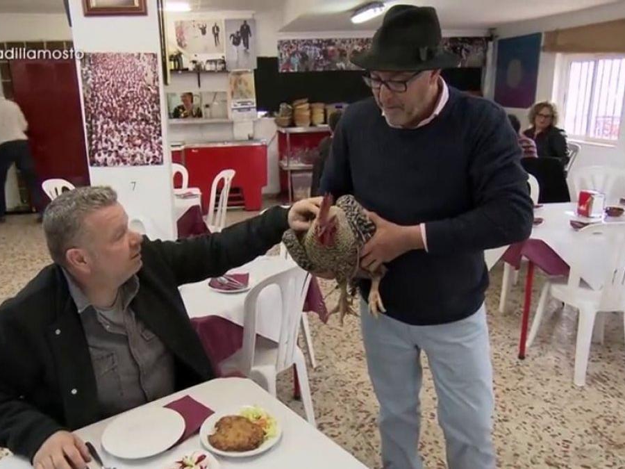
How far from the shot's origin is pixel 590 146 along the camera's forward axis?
5238mm

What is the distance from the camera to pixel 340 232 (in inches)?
45.9

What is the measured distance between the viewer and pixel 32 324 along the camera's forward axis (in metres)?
1.07

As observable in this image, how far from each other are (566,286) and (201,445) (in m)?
2.25

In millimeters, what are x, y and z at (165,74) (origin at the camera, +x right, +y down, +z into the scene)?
(-844, -917, 2953)

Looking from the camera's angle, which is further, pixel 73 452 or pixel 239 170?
pixel 239 170

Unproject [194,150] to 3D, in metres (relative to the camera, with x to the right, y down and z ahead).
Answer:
(-1.34, -0.95, 5.85)

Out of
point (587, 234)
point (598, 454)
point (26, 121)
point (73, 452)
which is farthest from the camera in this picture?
point (26, 121)

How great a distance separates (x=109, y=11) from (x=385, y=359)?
7.41ft

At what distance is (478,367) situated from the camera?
138 cm

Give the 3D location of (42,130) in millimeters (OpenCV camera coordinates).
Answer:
(-3069, -1175, 5748)

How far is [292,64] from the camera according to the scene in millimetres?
6369

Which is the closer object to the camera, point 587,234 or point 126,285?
point 126,285

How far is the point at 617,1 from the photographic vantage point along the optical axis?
15.0 ft

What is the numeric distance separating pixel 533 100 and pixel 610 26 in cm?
130

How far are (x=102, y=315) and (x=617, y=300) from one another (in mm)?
2374

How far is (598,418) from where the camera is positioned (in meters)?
2.35

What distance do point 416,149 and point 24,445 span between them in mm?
1071

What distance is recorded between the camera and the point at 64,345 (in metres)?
1.09

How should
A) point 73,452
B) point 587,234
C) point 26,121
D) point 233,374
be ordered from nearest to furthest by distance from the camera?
point 73,452 < point 233,374 < point 587,234 < point 26,121

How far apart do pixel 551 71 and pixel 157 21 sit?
447 centimetres

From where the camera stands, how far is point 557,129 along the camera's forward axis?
4236mm

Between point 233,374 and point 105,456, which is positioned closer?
point 105,456
